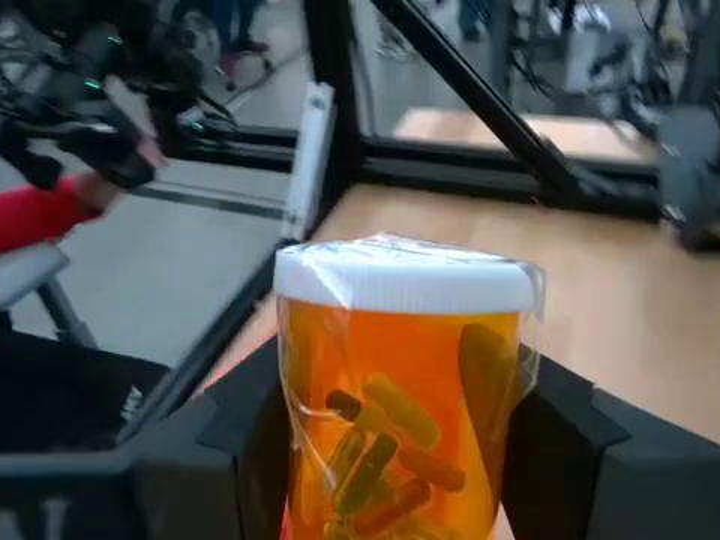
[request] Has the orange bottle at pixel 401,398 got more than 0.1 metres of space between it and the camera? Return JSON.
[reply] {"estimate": false}
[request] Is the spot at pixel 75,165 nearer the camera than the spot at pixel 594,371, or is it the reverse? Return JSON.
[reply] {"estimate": "spot at pixel 594,371"}
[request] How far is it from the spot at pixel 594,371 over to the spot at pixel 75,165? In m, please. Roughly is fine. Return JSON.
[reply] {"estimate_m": 0.54}
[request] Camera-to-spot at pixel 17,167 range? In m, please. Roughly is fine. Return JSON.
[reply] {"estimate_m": 0.49}
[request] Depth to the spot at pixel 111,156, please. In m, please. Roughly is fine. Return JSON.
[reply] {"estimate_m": 0.48}
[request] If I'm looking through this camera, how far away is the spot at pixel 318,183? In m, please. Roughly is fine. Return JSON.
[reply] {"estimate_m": 0.49}
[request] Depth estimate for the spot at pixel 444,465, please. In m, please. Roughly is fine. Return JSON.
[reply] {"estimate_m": 0.07}
